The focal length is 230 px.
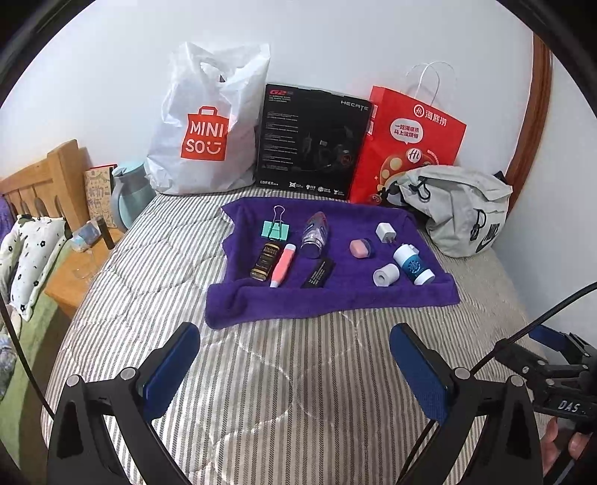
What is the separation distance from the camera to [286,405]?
198 mm

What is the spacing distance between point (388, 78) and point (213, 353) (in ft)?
1.99

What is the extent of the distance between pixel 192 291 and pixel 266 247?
0.13 metres

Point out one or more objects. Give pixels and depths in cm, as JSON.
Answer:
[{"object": "towel", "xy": [328, 299], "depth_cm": 27.1}]

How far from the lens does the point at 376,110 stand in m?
0.35

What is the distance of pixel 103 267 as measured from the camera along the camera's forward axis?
28.4 cm

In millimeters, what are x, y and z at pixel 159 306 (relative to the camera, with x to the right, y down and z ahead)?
(-178, 62, 258)

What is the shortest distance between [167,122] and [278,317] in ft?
1.37

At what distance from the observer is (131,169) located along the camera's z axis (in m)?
0.40

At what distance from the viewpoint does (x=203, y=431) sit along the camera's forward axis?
0.16 metres

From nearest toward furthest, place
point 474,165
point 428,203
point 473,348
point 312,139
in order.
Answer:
point 473,348 < point 428,203 < point 312,139 < point 474,165

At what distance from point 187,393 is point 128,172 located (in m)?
0.48

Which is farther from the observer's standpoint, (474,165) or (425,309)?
(474,165)

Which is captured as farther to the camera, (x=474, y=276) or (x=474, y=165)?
(x=474, y=165)

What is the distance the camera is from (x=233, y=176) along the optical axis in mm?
439

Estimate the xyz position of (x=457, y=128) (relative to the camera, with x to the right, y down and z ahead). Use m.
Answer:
(0.363, -0.292, 0.351)

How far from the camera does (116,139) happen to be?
1.483ft

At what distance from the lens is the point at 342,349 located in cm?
25.5
